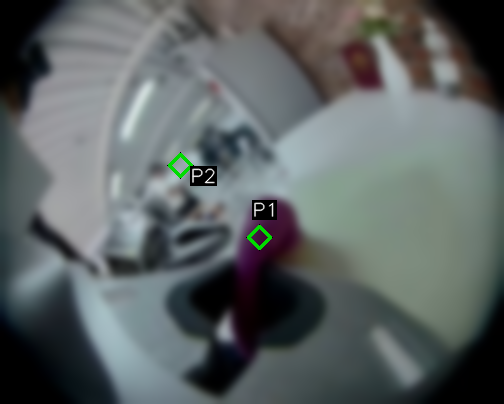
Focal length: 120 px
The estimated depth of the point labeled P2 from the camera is 4.34 m.
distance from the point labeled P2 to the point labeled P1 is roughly 5.22 m
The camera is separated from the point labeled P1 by 0.09 m.
